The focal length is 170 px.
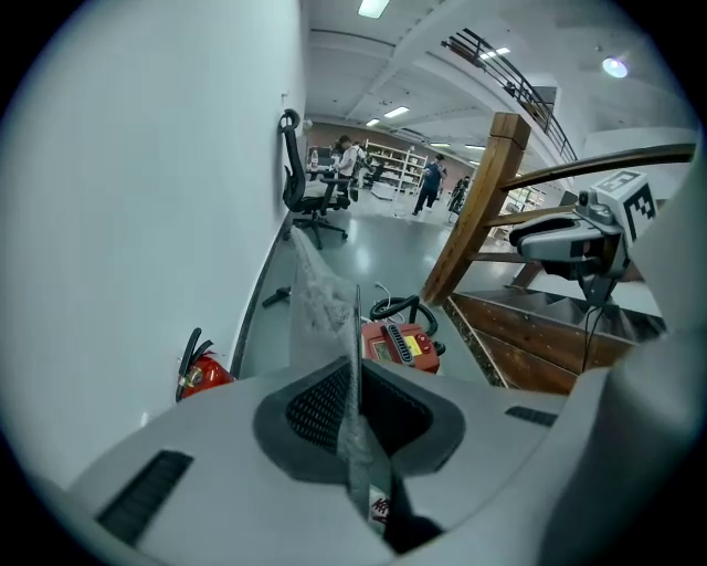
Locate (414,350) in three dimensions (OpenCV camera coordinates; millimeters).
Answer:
(170, 197, 427)

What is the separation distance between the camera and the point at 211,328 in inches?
18.73

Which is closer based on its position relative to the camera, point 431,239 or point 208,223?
point 208,223

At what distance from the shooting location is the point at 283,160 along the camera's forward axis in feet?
4.439

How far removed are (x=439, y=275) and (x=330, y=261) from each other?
0.876 meters

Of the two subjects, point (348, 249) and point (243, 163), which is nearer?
point (243, 163)

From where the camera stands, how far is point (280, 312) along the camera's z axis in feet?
3.055

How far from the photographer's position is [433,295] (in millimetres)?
1157

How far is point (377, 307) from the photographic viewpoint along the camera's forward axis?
1.027m

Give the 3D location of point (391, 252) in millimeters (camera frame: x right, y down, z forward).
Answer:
(412, -301, 1768)

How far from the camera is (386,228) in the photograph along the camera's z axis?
7.564 feet

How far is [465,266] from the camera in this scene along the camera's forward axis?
37.87 inches

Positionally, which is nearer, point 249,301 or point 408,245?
point 249,301

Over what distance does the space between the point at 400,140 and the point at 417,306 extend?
5733 millimetres

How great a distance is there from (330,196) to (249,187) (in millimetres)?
701

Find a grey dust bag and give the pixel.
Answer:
(320, 292)

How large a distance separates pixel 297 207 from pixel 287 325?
3.265ft

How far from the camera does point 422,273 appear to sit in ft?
5.095
